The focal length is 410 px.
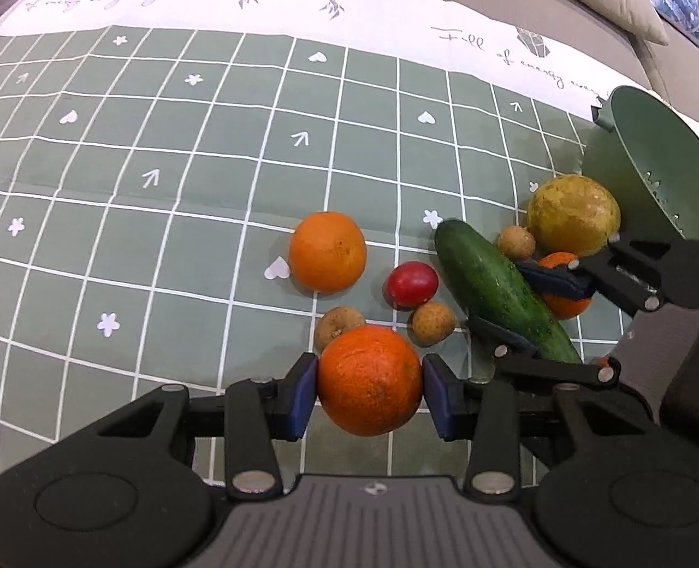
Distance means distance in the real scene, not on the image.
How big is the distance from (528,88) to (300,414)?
0.404 metres

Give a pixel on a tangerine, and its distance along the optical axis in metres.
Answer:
(369, 380), 0.133 metres

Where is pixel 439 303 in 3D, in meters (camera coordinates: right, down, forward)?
(0.052, 0.012, 0.232)

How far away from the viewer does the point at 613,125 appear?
23.8cm

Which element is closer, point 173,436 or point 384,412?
point 173,436

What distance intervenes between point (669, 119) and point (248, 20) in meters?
0.435

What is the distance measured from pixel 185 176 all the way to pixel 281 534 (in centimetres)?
24.8

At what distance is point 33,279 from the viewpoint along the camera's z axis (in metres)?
0.204

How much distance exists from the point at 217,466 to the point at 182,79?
283 mm

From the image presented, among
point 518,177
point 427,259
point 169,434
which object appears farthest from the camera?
point 518,177

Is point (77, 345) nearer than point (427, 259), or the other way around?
point (77, 345)

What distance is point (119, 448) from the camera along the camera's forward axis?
0.212 ft

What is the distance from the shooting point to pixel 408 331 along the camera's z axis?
9.53 inches

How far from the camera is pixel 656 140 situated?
0.317 m

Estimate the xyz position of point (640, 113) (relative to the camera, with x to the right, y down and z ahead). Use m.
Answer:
(0.288, -0.168, 0.301)

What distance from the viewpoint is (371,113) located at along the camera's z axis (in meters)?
0.300

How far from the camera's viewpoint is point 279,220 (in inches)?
9.89

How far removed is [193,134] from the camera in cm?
26.3
